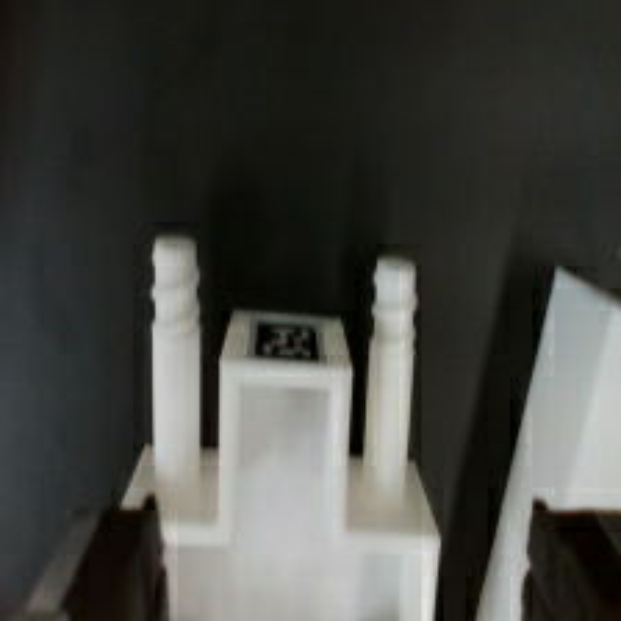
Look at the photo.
The spot at [320, 342] appears at a camera distance of 14.4 cm.
Along the camera's viewing axis, the spot at [187, 461] is 14.5 cm out.
The spot at [295, 275] has a depth from the camera of 15.6 cm.
The spot at [231, 270] appears at a camera distance of 15.4 cm.
